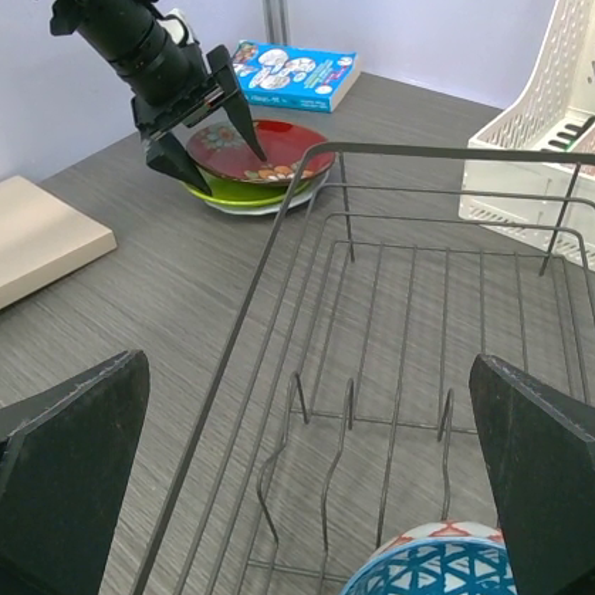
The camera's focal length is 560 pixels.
**Question:** Does the blue patterned bowl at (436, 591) sit on the left-hand side of the gripper in this picture?
**Answer:** No

**Question:** The dish rack at (333, 445) within 60 centimetres of the fingers' ends?
**Answer:** Yes

